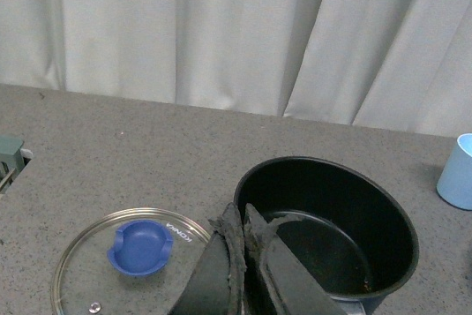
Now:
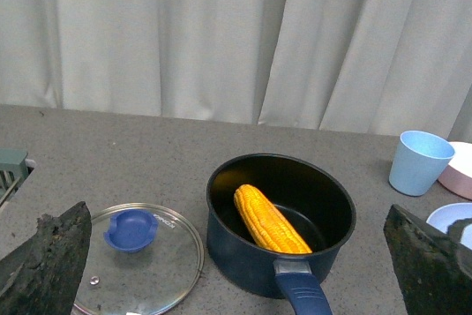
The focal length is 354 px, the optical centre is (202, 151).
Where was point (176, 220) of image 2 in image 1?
[192, 230]
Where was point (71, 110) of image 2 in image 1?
[75, 93]
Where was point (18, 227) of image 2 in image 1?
[8, 232]
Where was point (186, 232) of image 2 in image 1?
[204, 245]
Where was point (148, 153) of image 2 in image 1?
[160, 147]
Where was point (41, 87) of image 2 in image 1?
[42, 67]
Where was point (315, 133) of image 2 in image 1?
[348, 129]
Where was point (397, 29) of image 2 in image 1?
[459, 12]
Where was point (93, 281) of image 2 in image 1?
[93, 310]
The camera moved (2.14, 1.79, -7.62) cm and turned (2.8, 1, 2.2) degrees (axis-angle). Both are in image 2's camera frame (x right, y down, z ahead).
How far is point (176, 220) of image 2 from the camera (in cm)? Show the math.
Same point in image 1: (192, 230)
Lens distortion: small
With the camera's turn undone = (192, 230) rotated by (-2.8, -1, -2.2) degrees = (189, 249)
Shift in y = 249 − 220 = 29 px
Pixels from centre = 249 − 151 = 98 px
Depth = (focal length × move down − pixels from centre × move ahead) / shift = (354 × 1.79 − 98 × (-7.62)) / 29 = (633.66 − (-746.76)) / 29 = 1380.42 / 29 = 47.6 cm
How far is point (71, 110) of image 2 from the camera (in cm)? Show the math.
Same point in image 1: (75, 93)
Lens distortion: small
With the camera's turn undone = (75, 93) rotated by (-2.8, -1, -2.2) degrees = (67, 115)
Shift in y = 115 − 110 = 5 px, too small to triangulate
Depth by eye ≈ 72.4 cm
